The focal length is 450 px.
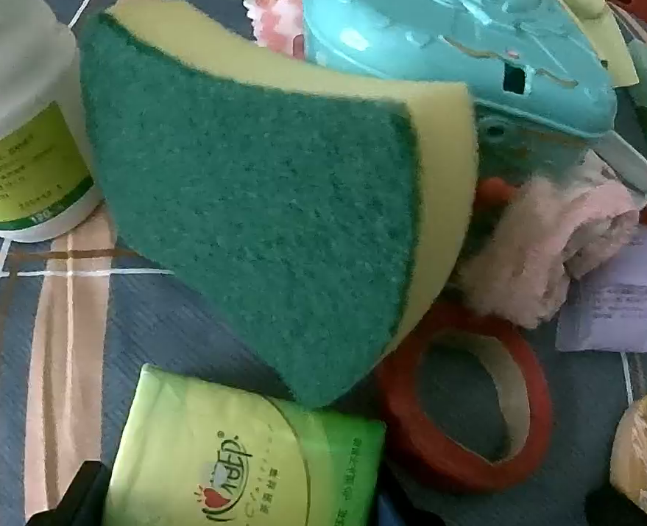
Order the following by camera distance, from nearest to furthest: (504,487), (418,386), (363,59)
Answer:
(363,59)
(504,487)
(418,386)

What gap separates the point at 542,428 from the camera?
0.399 feet

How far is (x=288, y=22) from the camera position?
0.565 feet

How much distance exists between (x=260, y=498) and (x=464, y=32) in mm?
112

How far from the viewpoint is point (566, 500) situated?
122mm

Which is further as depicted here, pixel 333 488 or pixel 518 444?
pixel 518 444

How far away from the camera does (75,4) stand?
201mm

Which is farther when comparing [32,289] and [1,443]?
[32,289]

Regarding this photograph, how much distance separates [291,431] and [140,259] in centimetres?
7.5

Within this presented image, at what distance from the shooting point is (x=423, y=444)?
0.111 meters

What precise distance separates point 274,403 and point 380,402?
3.3 cm

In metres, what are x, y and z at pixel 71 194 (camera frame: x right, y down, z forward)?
(-0.078, -0.025, 0.126)

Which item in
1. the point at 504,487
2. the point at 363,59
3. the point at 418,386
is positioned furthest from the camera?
the point at 418,386

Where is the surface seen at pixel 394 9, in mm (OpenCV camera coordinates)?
(17, -53, 83)

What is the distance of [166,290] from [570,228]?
115mm

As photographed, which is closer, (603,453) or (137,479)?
(137,479)

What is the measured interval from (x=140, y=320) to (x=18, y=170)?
59 millimetres

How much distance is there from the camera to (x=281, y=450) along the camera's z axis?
0.098 m

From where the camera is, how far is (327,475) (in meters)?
0.096

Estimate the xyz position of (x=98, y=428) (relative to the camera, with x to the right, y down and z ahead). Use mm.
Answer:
(-64, 46, 111)

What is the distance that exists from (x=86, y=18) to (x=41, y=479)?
224 millimetres

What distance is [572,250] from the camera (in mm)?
113

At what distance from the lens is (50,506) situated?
97 mm
